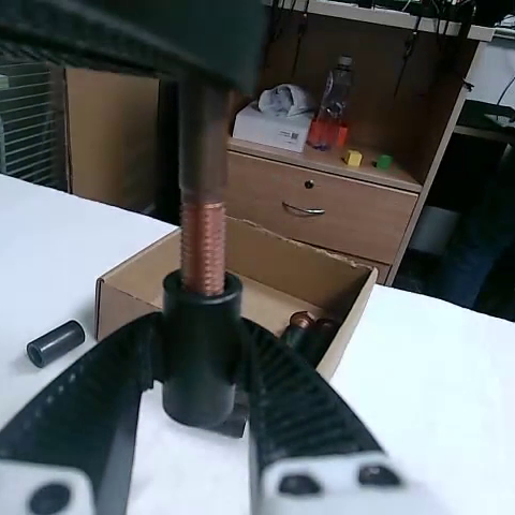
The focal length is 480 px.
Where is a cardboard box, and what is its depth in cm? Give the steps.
Location: (259, 128)
Endpoints: (236, 119), (307, 133)
Apparent span = sqrt((307 - 236)^2 + (133 - 119)^2) = 72 px
True span: about 18.0 cm
Distance = focal length * true span / apparent span = 480 * 18.0 / 72 = 120.0 cm
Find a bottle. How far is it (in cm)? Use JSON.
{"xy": [327, 122], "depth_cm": 123.9}
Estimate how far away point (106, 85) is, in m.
1.242
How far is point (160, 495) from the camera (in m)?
0.239
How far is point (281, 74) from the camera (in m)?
1.304
